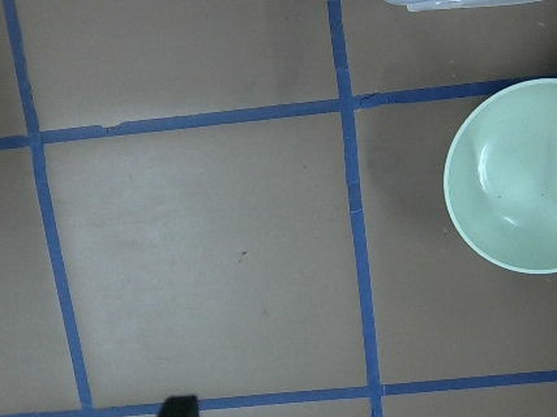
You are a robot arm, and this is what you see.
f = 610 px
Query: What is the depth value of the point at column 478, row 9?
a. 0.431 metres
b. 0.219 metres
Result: a. 0.431 metres
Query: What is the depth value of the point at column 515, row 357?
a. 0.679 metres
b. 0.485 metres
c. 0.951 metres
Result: b. 0.485 metres
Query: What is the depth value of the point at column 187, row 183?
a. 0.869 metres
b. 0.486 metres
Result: b. 0.486 metres
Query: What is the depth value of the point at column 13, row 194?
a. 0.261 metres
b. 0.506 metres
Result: b. 0.506 metres
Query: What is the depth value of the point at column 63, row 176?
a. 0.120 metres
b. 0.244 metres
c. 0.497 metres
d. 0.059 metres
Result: c. 0.497 metres
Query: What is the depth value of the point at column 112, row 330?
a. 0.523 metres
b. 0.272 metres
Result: a. 0.523 metres
